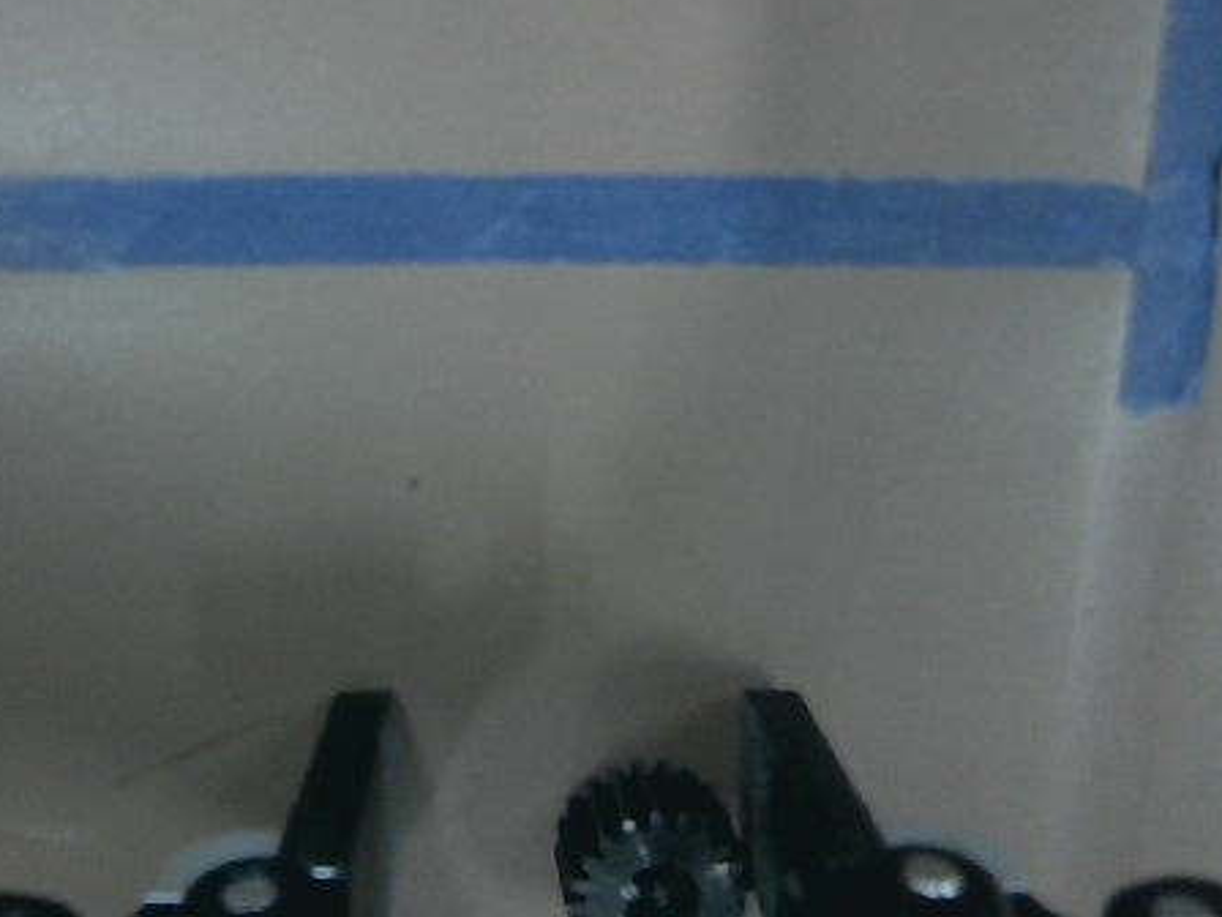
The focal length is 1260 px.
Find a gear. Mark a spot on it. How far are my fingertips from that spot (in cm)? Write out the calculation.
Where the fingertips would meet: at (566, 764), depth: about 16.0 cm
Gear: at (653, 871), depth: about 14.8 cm
Forward = object depth - fingertip depth = 14.8 - 16.0 = -1.2 cm
Right of the fingertips: about 0.9 cm
Down from the fingertips: about 0.8 cm
Straight-line distance = sqrt(forward^2 + right^2 + down^2) = sqrt((-1.2)^2 + 0.9^2 + 0.8^2) = 1.7 cm
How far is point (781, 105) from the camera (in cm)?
13.8
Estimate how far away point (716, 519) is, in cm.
14.9
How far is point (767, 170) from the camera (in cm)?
13.9
